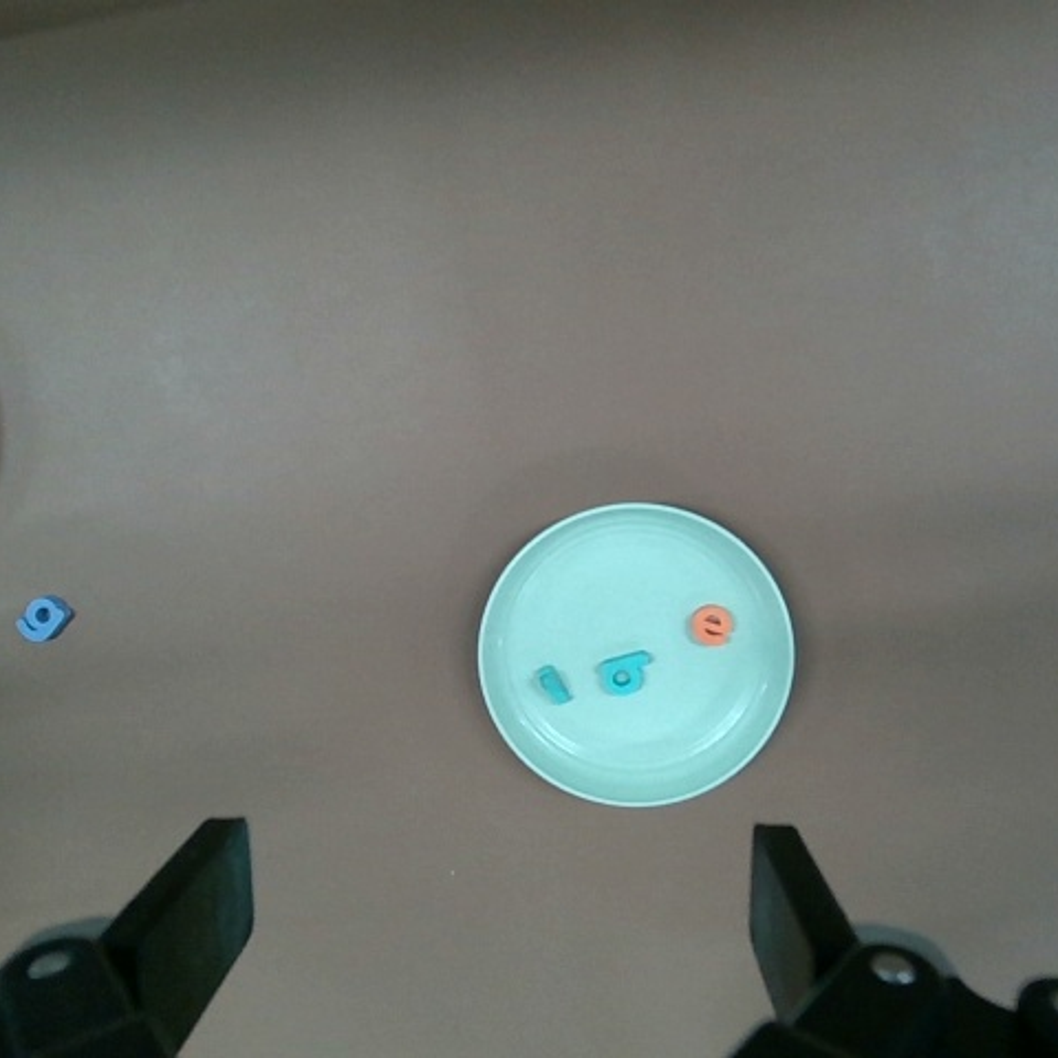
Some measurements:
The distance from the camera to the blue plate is 22.1in.
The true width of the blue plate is 7.8in.
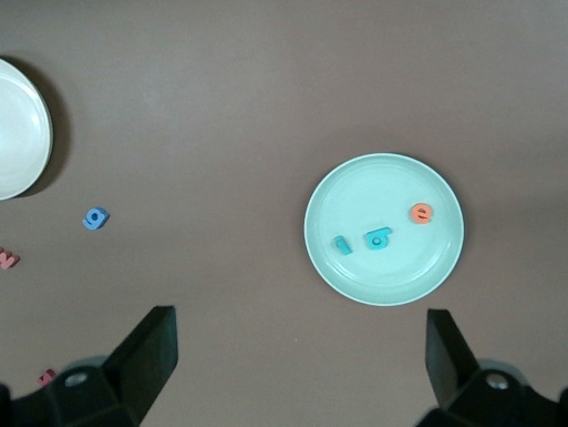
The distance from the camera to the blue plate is 22.1in.
